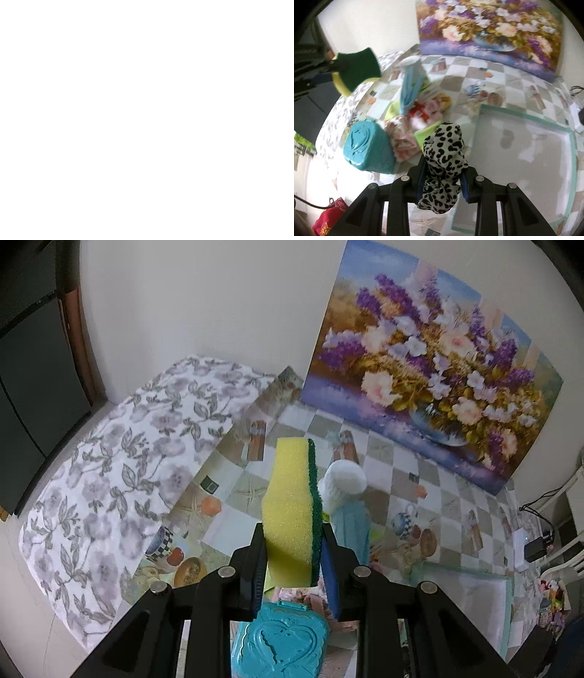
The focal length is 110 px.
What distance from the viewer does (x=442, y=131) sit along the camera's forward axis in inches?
3.84

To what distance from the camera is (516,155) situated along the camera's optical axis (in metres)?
0.176

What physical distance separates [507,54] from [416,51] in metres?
0.407

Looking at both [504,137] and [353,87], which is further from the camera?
[504,137]

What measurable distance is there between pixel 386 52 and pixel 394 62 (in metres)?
0.328

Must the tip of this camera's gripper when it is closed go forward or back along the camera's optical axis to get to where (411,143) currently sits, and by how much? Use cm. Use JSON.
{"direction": "forward", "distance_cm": 4.9}

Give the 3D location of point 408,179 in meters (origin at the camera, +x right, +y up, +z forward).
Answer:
(-0.023, -0.038, 0.073)

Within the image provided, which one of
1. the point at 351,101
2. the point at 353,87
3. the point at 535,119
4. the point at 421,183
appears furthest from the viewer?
the point at 351,101

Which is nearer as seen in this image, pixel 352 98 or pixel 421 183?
pixel 421 183

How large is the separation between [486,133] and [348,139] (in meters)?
0.259

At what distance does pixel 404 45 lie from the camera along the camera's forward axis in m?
0.482

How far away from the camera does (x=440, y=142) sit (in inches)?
3.68

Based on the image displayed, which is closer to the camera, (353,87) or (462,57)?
(353,87)

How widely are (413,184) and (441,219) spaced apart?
0.139 metres

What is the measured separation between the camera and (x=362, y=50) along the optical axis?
560mm

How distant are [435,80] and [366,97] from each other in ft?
0.779

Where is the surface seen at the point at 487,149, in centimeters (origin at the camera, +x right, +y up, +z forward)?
(8.8, -4.1, 19.2)

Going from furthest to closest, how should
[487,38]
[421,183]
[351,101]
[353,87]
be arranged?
1. [351,101]
2. [487,38]
3. [353,87]
4. [421,183]

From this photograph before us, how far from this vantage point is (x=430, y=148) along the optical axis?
9.6 cm

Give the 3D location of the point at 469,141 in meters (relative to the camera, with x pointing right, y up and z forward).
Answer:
(0.055, -0.025, 0.209)

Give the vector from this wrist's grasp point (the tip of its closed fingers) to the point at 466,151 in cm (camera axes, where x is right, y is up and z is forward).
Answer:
(4.7, -0.7, 7.1)

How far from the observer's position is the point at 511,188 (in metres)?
0.061

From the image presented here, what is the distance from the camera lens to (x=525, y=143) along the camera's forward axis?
0.182 m

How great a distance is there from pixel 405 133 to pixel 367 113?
20.4 cm

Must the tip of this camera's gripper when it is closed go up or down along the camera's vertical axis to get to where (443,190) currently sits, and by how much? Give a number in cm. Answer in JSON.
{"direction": "down", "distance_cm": 2.1}

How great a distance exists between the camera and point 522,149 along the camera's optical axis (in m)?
0.177

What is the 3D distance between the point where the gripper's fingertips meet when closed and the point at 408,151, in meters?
0.091
